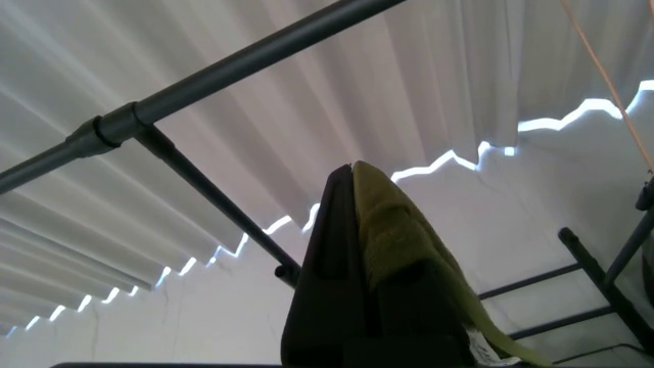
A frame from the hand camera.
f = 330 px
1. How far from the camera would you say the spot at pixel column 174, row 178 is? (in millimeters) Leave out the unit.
1327
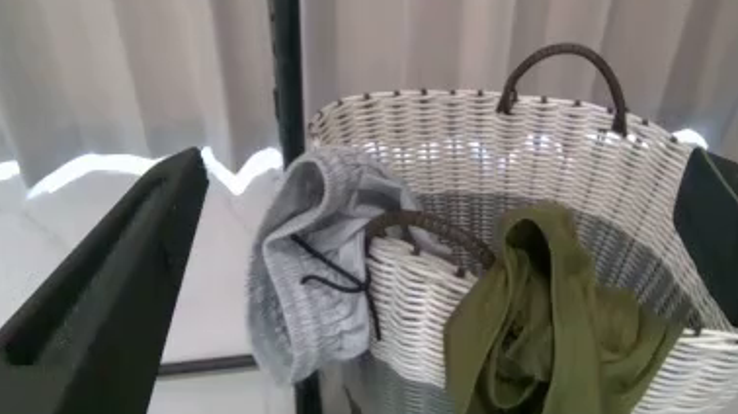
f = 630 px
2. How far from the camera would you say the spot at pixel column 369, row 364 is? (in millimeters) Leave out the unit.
623
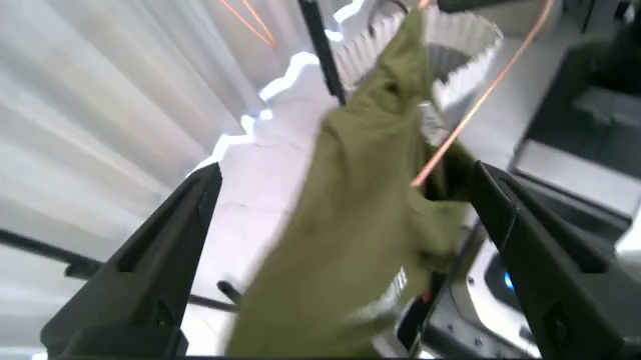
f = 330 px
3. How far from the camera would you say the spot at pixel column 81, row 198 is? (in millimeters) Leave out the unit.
1212
